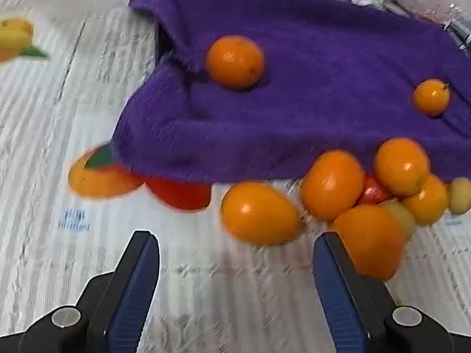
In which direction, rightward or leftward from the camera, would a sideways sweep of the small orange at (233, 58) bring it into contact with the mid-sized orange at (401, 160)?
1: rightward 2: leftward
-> 1: rightward
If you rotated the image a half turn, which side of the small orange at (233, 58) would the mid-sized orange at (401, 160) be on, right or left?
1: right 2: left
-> 2: left
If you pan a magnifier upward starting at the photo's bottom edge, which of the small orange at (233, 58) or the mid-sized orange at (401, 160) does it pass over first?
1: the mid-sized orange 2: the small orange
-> 1: the mid-sized orange
